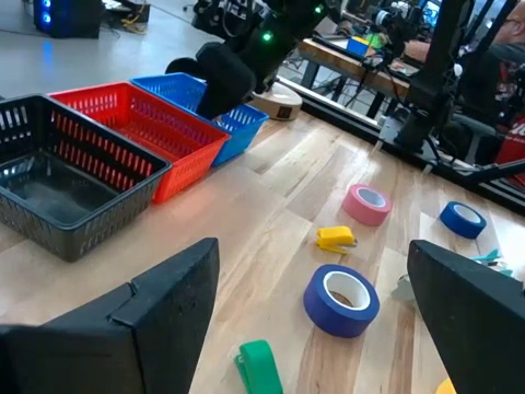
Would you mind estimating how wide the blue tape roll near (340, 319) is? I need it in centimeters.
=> Around 5.8 cm, I'd say.
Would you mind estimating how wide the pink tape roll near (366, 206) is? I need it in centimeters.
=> Around 5.9 cm, I'd say.
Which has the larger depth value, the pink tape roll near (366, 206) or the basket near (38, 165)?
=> The pink tape roll, by depth.
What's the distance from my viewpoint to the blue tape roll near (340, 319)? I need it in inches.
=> Looks like 11.2 in.
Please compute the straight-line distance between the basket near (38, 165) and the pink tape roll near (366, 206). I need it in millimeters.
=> Approximately 364 mm.
